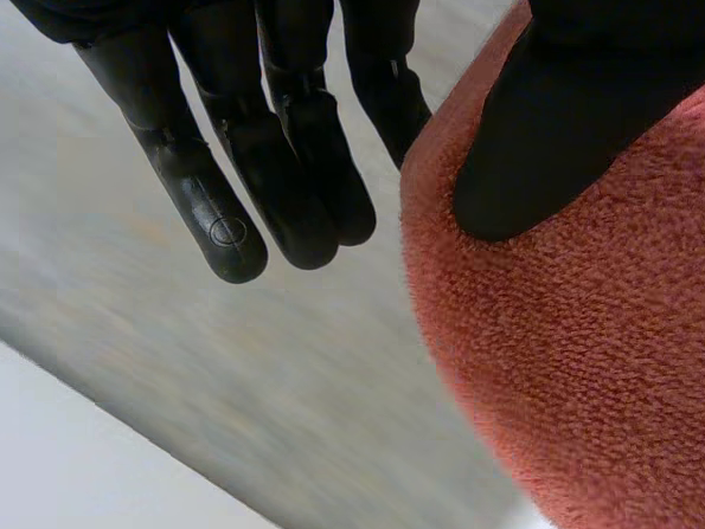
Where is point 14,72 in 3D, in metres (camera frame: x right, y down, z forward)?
(-0.421, -0.239, 0.589)

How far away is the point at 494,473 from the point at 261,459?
0.299m

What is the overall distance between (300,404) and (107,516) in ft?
0.791

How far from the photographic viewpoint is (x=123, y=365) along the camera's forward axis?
0.595 meters

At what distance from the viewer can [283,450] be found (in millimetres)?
591

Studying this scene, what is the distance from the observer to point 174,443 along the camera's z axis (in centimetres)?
59.6

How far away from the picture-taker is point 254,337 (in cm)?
58.7

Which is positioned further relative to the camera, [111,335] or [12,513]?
[111,335]

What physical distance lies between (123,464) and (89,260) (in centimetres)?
25.5

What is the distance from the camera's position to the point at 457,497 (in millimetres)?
584

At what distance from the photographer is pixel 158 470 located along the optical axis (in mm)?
569

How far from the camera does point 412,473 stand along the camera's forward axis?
0.585m

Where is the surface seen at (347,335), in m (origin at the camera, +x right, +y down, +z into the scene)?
(-0.006, 0.089, 0.582)

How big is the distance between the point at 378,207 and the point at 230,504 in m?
0.415

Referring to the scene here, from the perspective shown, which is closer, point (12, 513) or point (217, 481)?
point (12, 513)

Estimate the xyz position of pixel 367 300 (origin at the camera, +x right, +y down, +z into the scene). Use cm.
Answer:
(1.9, 4.5, 58.0)

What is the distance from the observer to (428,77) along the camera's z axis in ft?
1.865

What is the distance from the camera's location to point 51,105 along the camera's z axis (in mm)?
588

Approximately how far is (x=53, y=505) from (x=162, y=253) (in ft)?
0.983

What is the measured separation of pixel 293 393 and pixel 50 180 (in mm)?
408

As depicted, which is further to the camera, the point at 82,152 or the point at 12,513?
the point at 82,152
